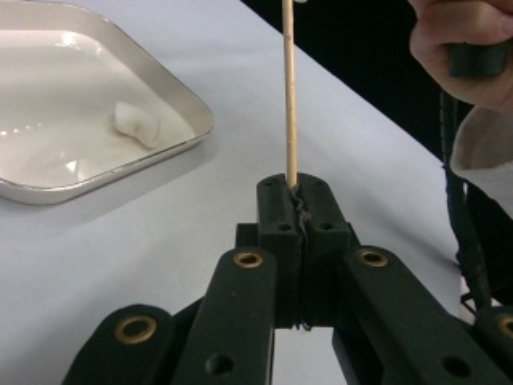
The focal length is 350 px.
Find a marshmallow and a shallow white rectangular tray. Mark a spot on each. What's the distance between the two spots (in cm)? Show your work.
Marshmallow: pixel (135, 122), depth ≈ 23.1 cm
Shallow white rectangular tray: pixel (31, 68), depth ≈ 21.9 cm
Offset across the image ≈ 7.0 cm
Depth offset = 23.1 - 21.9 = 1.2 cm
Total distance = sqrt(offset across the image^2 + depth offset^2) = sqrt(7.0^2 + 1.2^2) = 7.1 cm
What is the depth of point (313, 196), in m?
0.097
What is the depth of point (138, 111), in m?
0.240
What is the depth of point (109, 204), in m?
0.181
